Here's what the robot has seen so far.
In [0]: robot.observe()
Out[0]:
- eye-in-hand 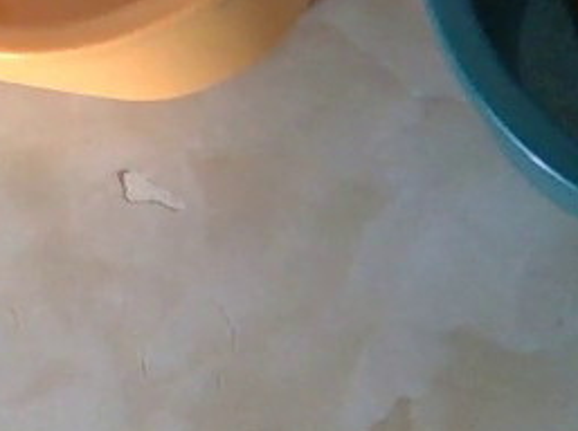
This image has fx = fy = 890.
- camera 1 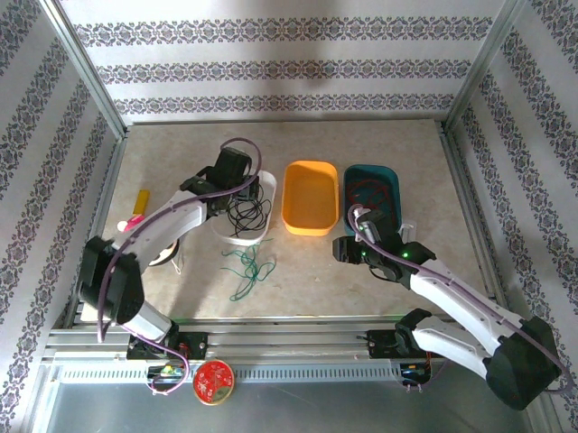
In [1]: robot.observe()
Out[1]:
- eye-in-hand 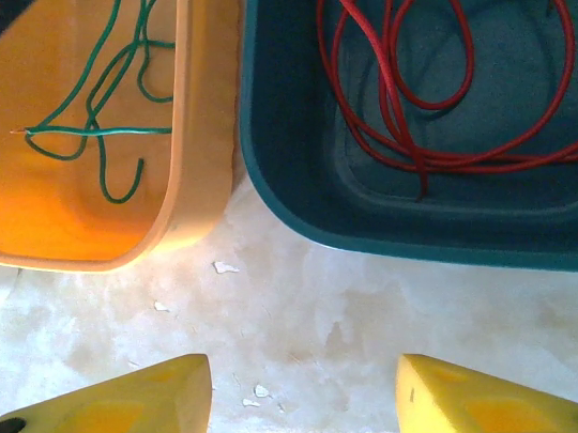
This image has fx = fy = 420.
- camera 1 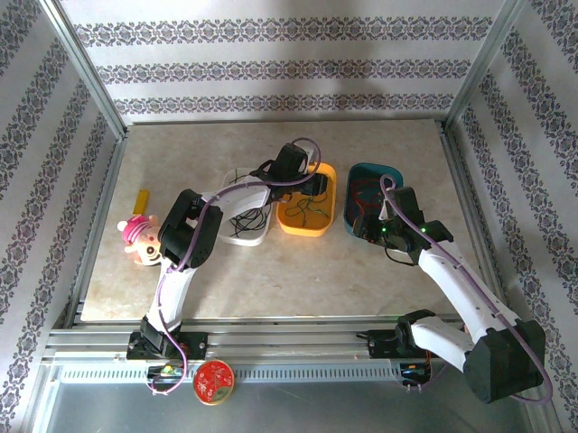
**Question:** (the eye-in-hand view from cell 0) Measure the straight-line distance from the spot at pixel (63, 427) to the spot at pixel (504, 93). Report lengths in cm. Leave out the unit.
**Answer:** 12.2

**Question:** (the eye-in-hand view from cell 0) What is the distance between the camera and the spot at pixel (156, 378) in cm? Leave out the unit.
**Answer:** 19.3

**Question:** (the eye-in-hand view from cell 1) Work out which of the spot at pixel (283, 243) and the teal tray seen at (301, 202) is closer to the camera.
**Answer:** teal tray seen at (301, 202)

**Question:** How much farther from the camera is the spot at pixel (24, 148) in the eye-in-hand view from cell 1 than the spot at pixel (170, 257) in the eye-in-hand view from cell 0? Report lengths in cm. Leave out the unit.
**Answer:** 6.4

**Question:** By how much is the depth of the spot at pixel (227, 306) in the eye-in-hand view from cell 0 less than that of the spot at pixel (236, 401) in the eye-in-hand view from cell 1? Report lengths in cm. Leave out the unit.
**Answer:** 4.3

